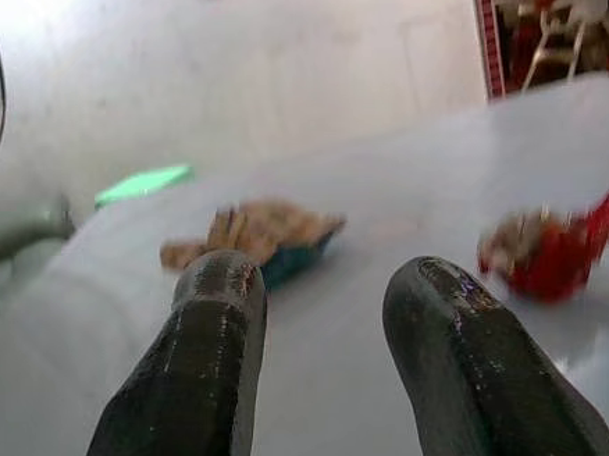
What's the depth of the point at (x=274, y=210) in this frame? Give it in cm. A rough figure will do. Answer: 49 centimeters.
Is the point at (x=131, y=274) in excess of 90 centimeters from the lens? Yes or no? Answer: No.
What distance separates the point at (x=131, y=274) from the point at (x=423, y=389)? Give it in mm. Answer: 509 millimeters.
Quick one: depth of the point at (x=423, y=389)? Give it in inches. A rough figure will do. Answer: 3 inches.
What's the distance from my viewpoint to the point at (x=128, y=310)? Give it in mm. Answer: 477 millimeters.
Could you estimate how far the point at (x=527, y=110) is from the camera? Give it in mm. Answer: 765 millimeters.
